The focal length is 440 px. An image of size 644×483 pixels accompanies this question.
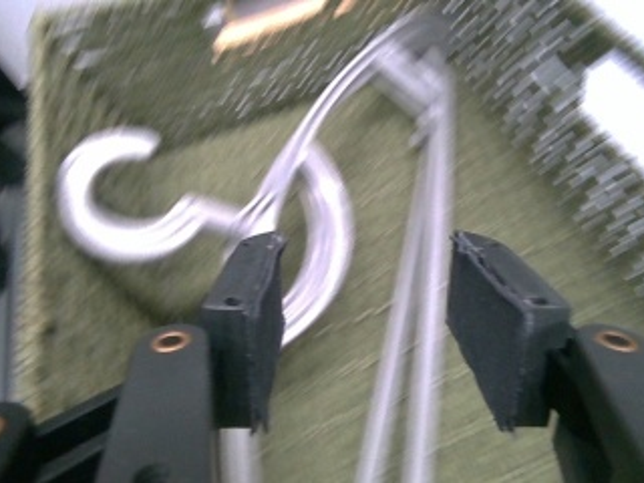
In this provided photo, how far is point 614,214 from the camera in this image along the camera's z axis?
0.223 m

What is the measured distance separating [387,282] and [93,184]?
16.4 cm

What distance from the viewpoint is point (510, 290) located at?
0.251 ft

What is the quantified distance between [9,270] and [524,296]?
1.221 meters

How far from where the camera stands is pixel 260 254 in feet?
0.304

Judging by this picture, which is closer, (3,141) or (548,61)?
(548,61)

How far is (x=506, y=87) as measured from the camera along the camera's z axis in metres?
0.273

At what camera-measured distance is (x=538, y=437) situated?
0.688 ft

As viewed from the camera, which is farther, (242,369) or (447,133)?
(447,133)

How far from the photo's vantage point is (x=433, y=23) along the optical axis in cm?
31.4

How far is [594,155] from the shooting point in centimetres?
22.5

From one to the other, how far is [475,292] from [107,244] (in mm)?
163

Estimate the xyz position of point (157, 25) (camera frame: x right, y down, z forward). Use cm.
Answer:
(-10.0, -13.2, 26.4)

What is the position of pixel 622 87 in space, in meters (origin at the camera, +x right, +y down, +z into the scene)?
(0.134, -0.069, 0.192)

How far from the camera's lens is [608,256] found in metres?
0.240

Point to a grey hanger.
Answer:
[331,224]

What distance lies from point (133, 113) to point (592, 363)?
0.310m

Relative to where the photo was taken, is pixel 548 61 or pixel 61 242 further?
pixel 548 61
